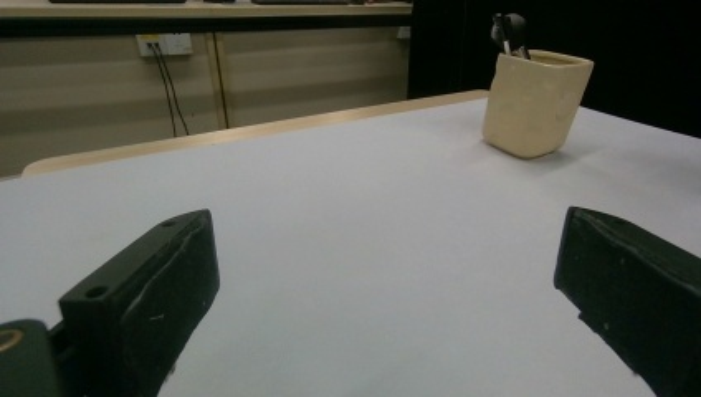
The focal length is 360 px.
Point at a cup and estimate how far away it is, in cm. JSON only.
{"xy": [538, 103], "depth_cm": 38.6}
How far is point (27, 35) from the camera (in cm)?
80.1
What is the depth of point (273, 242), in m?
0.278
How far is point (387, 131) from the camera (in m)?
0.485
